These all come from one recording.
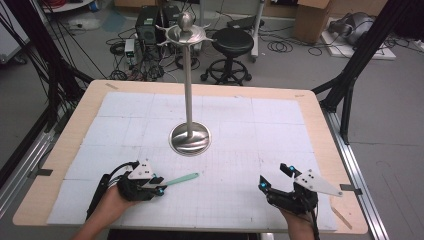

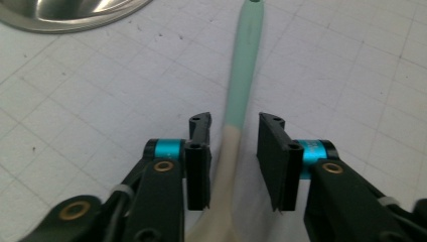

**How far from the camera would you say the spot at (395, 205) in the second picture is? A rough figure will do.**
59mm

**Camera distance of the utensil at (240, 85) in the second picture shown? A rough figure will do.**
127mm

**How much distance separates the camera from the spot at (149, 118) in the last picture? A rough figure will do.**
120mm

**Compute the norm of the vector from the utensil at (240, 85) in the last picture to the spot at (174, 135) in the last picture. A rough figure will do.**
47mm

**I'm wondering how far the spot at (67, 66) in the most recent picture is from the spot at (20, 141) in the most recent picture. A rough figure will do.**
51mm

